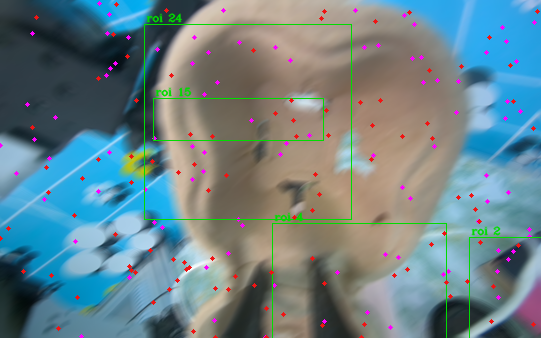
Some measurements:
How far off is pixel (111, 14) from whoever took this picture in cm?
35.8 centimeters
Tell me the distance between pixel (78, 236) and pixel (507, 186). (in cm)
100.0 centimeters
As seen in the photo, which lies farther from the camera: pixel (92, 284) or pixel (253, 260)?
pixel (92, 284)
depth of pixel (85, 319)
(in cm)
25.1 centimeters
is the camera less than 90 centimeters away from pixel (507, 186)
yep
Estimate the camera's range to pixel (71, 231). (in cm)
46.4 centimeters
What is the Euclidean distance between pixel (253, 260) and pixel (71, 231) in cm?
64.6 centimeters
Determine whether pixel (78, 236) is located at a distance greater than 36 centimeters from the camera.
yep
